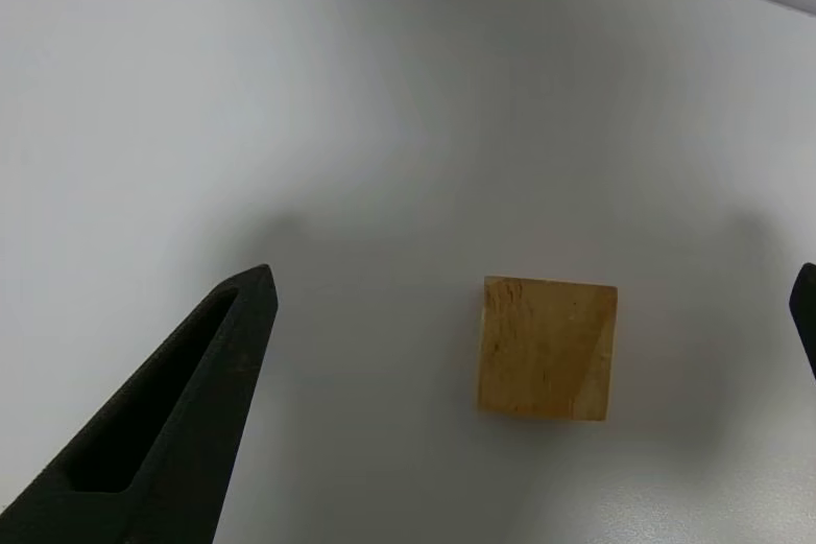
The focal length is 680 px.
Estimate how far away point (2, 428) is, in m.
0.161
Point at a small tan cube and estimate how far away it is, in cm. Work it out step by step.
Pixel: (548, 320)
Edges: (541, 418), (552, 280)
Size in the image = sqrt((552 - 541)^2 + (418 - 280)^2) = 138 px
Actual size: about 2.7 cm
Distance = focal length * actual size / size in the image = 680 * 2.7 / 138 = 13.3 cm
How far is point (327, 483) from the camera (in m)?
0.159
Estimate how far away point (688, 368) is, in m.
0.153
